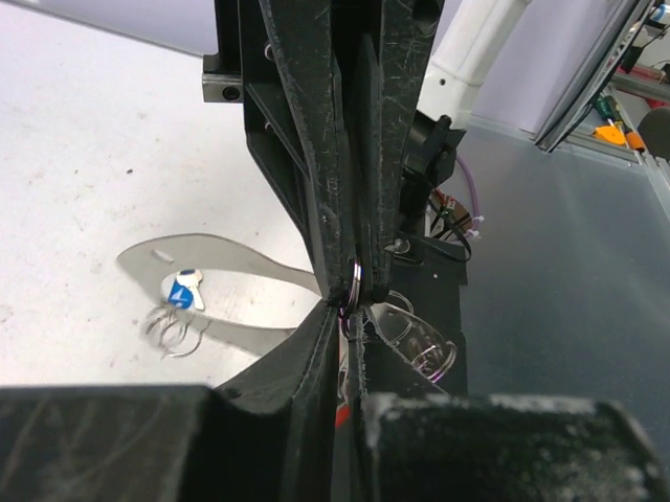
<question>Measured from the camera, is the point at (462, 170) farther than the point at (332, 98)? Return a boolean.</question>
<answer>True</answer>
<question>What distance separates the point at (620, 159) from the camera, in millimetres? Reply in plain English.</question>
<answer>Its depth is about 824mm.</answer>
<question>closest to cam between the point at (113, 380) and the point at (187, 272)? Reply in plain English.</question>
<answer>That's the point at (113, 380).</answer>
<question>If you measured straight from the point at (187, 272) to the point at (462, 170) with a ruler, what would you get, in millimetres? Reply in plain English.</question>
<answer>About 436mm apart.</answer>
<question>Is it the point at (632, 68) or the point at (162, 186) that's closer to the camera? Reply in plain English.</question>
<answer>Looks like the point at (162, 186).</answer>
